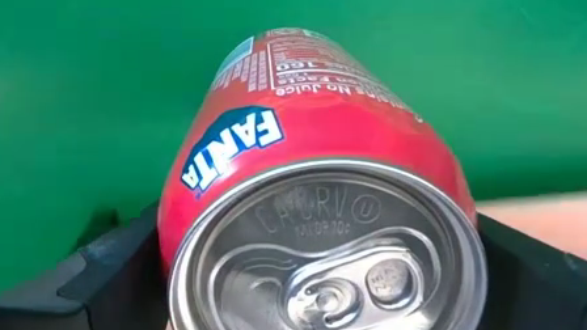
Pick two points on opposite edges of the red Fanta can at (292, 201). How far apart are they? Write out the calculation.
Actual size ≈ 5.8 cm
Opposite edges: (161, 201), (472, 201)
Size in the image = 472 − 161 = 311 px
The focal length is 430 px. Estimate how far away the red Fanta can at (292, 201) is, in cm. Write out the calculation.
Distance from the camera = focal length × actual size / size in the image = 430 × 5.8 / 311 = 8.0 cm
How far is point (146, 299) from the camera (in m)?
0.078
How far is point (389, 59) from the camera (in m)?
0.248
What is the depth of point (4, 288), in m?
0.250
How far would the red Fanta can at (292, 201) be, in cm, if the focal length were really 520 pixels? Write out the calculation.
Distance from the camera = focal length × actual size / size in the image = 520 × 5.8 / 311 = 9.7 cm
